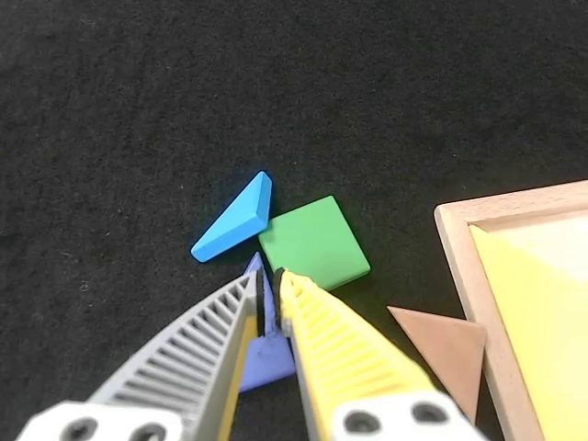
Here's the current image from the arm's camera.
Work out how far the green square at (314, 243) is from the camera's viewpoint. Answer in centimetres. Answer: 16.7
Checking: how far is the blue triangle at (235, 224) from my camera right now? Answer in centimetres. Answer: 16.4
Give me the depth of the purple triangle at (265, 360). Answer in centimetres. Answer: 14.9
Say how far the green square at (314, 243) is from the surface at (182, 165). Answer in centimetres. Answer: 7.3
